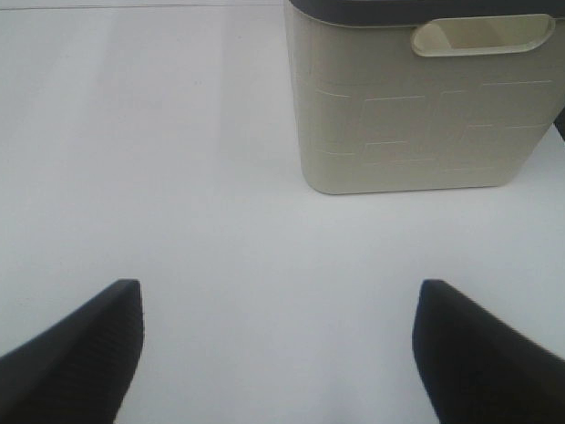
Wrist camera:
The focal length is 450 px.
What distance separates point x=159, y=408 from the camera? Answer: 13.3 inches
Is point x=353, y=366 nearer than 31 inches to the camera or not? Answer: yes
camera to point x=8, y=300 longer than camera to point x=119, y=178? Answer: no
Who's farther from the camera here, point x=445, y=176 or point x=479, y=5? Answer: point x=445, y=176
Could you check if point x=524, y=186 is closer to the camera than 40 inches? Answer: yes
